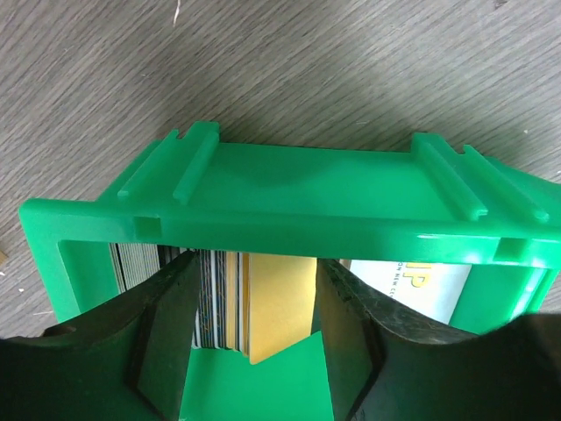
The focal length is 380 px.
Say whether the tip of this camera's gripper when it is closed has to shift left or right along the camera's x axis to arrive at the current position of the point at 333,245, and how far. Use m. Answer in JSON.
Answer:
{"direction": "right", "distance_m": 0.023}

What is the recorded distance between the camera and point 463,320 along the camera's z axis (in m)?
0.173

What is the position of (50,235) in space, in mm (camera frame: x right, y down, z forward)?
(-61, 7, 96)

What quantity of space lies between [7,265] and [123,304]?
6.57 inches

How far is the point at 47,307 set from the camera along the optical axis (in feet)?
0.724

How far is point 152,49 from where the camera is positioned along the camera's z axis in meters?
0.146

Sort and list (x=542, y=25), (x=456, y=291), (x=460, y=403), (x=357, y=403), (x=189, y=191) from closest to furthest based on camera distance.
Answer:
(x=460, y=403) → (x=357, y=403) → (x=189, y=191) → (x=542, y=25) → (x=456, y=291)

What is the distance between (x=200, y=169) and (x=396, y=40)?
88 millimetres

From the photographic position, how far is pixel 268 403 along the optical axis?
0.529 feet

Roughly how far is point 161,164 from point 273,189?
0.118 feet

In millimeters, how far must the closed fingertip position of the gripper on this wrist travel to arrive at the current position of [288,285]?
26

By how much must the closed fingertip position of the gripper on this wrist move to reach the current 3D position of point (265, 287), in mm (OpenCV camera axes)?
(3, 14, 14)

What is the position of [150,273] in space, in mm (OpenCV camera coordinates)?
(-52, 25, 149)

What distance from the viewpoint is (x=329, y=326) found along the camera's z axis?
0.116 meters

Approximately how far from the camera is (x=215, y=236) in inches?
3.67

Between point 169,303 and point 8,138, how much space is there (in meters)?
0.131

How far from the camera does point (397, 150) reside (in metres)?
0.163

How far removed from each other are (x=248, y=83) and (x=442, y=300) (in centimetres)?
13.1

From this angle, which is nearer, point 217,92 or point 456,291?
point 217,92

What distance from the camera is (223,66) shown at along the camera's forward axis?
14.9 centimetres

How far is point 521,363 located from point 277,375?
149mm

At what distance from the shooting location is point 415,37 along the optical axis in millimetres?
141

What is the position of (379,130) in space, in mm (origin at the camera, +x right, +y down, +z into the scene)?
(41, -33, 159)

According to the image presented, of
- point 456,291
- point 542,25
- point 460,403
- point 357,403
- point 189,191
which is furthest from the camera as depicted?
point 456,291

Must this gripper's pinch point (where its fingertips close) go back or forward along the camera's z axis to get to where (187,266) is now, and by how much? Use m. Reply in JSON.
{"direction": "back", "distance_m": 0.027}

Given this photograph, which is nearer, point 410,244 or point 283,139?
point 410,244

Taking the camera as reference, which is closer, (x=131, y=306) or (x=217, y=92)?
(x=131, y=306)
